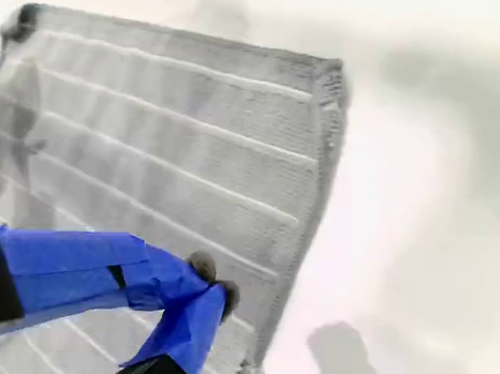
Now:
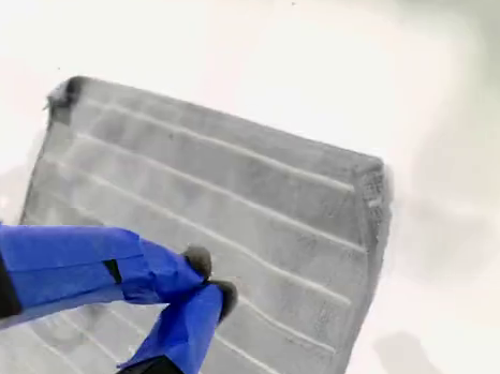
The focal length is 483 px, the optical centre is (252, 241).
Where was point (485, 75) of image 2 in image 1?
[472, 181]
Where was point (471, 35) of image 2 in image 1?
[460, 131]
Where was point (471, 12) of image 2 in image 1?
[463, 103]
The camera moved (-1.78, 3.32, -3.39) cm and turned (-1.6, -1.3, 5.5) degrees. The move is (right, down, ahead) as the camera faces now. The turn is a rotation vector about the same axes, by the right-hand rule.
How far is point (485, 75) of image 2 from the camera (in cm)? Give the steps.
Same point in image 1: (472, 181)
Lens distortion: small
Without the rotation = (472, 181) rotated by (1.6, 1.3, -5.5) degrees = (479, 145)
Shift in y = 145 - 75 = 70 px
Pixels from centre = 145 - 241 = -96 px
Depth = (focal length * move down - pixels from centre * move ahead) / shift = (483 * 3.32 - (-96) * (-3.39)) / 70 = (1603.56 - 325.44) / 70 = 1278.12 / 70 = 18.3 cm
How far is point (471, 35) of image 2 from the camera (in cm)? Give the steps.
Same point in image 1: (460, 131)
Lens distortion: small
Without the rotation = (460, 131) rotated by (1.6, 1.3, -5.5) degrees = (462, 95)
Shift in y = 95 - 35 = 60 px
Pixels from centre = 95 - 241 = -146 px
Depth = (focal length * move down - pixels from centre * move ahead) / shift = (483 * 3.32 - (-146) * (-3.39)) / 60 = (1603.56 - 494.94) / 60 = 1108.62 / 60 = 18.5 cm
